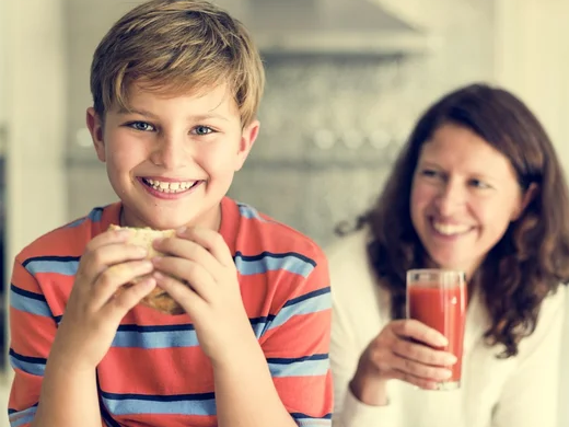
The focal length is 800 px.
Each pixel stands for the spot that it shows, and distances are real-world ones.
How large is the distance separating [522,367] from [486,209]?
0.35 metres

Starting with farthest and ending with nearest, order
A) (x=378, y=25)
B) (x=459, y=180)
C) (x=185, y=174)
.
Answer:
1. (x=378, y=25)
2. (x=459, y=180)
3. (x=185, y=174)

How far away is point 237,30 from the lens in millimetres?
1090

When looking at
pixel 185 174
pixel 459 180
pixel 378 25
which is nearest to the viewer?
pixel 185 174

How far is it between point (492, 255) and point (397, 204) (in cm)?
25

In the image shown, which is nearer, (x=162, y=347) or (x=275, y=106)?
(x=162, y=347)

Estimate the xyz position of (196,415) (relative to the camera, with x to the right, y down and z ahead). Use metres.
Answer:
(-0.12, 0.27, 1.07)

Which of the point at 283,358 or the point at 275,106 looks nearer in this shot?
the point at 283,358

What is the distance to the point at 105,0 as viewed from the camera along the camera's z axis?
3.52 metres

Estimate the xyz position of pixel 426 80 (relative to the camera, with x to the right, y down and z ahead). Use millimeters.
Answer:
(605, -567, 3423)

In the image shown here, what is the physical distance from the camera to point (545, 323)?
172cm

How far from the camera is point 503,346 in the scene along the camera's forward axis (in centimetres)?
171

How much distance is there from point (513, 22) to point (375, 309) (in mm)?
2047

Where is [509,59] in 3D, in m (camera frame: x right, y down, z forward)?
(0.94, -0.64, 3.33)

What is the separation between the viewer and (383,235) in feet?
5.89

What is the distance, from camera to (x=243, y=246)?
1142 mm

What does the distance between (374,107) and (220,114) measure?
2507mm

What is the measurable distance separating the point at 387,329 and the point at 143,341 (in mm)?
516

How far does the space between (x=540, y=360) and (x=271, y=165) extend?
1.89m

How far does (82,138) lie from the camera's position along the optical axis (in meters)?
3.40

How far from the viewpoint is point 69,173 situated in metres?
3.46

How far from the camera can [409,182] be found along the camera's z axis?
6.07 ft

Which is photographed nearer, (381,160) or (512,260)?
(512,260)
